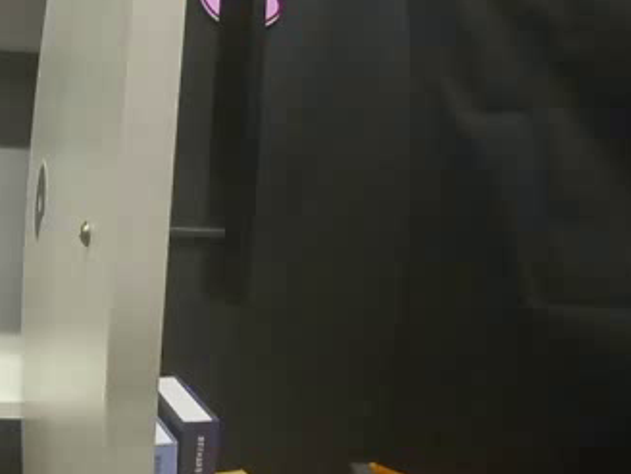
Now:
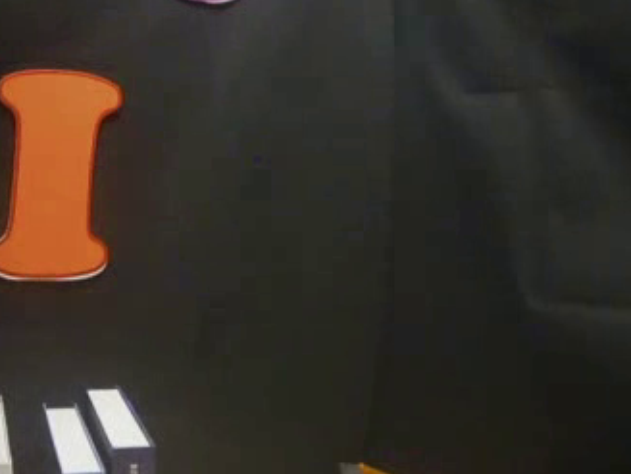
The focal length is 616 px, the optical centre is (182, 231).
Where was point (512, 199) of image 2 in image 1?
[518, 209]
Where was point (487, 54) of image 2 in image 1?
[496, 77]
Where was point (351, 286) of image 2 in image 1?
[372, 289]
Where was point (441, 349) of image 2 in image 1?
[454, 346]
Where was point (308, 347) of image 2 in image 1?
[333, 345]
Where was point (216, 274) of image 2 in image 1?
[252, 277]
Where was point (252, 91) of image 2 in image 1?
[285, 111]
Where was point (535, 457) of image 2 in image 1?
[542, 444]
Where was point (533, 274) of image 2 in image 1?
[538, 277]
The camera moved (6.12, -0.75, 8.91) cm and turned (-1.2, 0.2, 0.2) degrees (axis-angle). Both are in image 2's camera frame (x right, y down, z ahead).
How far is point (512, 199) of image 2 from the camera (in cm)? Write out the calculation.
In image 1: (518, 209)
Lens distortion: too large to triangulate
Estimated depth ≈ 85.9 cm
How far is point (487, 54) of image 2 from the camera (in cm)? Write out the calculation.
In image 1: (496, 77)
Lens distortion: too large to triangulate
Estimated depth ≈ 88.8 cm
